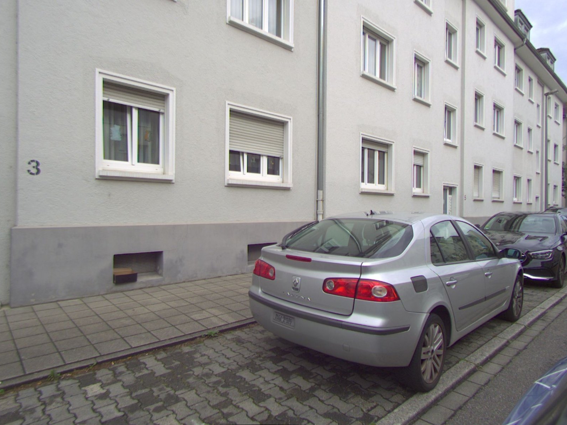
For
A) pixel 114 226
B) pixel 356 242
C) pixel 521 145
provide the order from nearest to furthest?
pixel 356 242, pixel 114 226, pixel 521 145

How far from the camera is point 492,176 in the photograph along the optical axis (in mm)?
16983

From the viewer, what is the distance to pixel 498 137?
57.5 ft

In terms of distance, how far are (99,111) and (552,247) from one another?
8.34 metres

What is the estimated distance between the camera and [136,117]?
19.1 feet

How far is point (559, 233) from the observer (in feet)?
25.2

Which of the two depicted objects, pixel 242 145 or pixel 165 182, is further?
pixel 242 145

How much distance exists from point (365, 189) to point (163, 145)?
5.66 meters

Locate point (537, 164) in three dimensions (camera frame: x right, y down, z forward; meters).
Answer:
(16.24, -2.96, 23.53)

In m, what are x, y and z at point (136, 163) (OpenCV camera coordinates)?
(-2.50, -0.81, 5.84)

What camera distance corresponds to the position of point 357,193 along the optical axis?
9.58 meters

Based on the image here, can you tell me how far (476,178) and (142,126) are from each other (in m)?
14.4

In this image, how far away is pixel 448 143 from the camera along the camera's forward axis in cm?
1389

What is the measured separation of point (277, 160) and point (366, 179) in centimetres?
315

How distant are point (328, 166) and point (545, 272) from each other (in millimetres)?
4723

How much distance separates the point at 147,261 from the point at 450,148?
12442 mm

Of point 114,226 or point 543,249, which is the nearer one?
point 114,226

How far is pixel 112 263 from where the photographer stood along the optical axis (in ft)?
18.0

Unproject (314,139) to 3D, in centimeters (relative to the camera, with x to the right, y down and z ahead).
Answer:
(74, -172, 860)

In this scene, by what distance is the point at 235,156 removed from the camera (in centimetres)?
753

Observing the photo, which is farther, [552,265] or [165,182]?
[552,265]

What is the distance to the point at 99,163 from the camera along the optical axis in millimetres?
5245

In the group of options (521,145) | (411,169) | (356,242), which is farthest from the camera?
(521,145)
